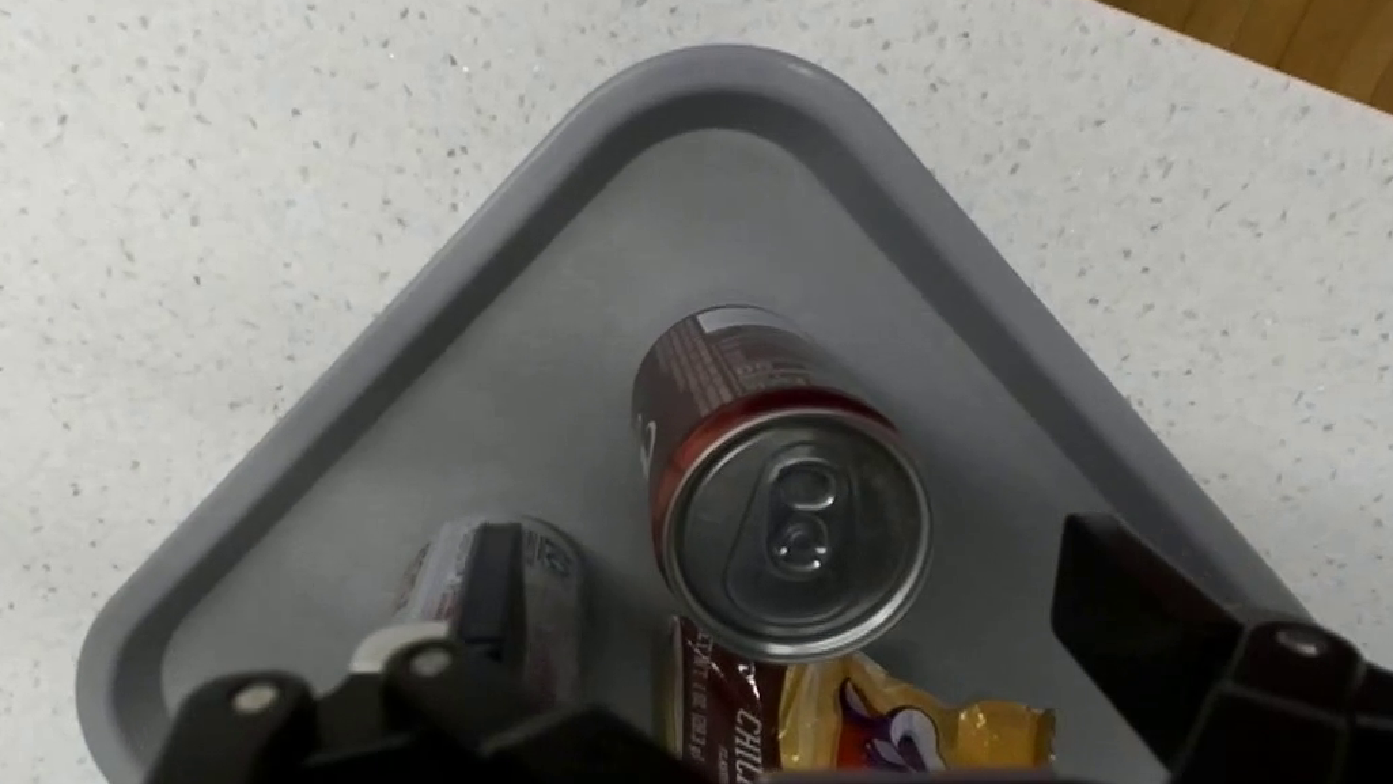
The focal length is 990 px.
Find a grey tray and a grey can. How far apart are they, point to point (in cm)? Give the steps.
Grey tray: pixel (725, 184), depth ≈ 27.4 cm
Grey can: pixel (791, 517), depth ≈ 19.3 cm
Gap in the image plane ≈ 8.6 cm
Depth gap = 27.4 − 19.3 = 8.1 cm
Total distance = √(gap in the image plane² + depth gap²) = √(8.6² + 8.1²) = 11.8 cm
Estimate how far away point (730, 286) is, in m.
0.283
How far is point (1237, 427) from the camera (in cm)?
30.2
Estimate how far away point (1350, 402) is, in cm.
30.0
